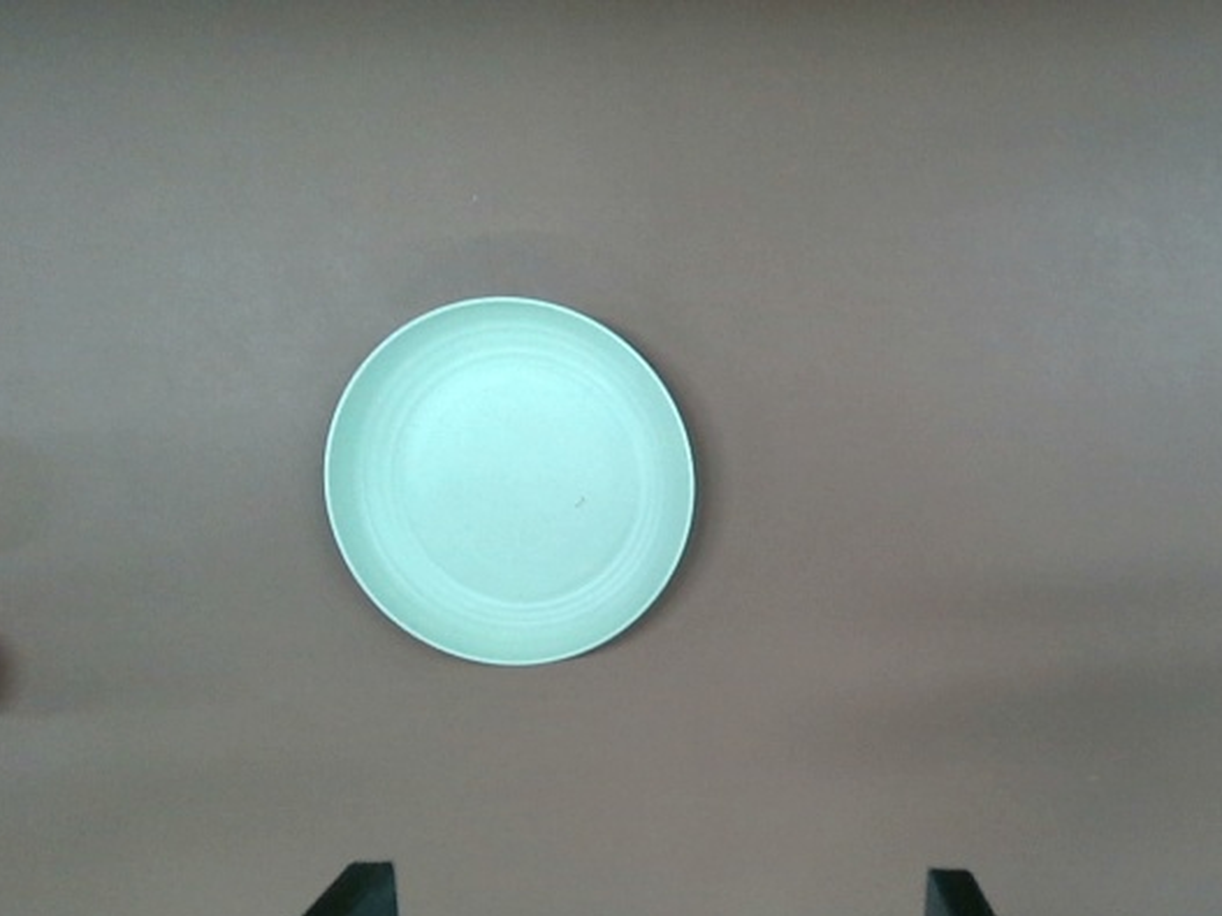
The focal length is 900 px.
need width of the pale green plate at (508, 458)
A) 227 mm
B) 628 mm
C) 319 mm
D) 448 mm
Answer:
A) 227 mm
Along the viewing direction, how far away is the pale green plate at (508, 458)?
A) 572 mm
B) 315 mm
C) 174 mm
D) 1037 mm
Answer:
A) 572 mm
